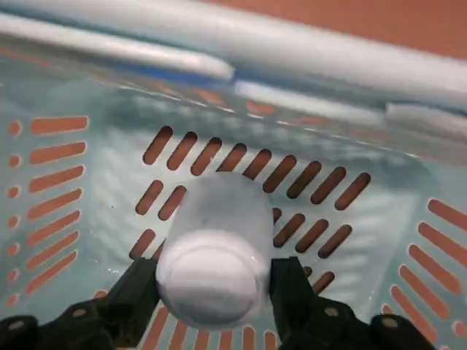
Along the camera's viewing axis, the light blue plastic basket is 20.6 cm out.
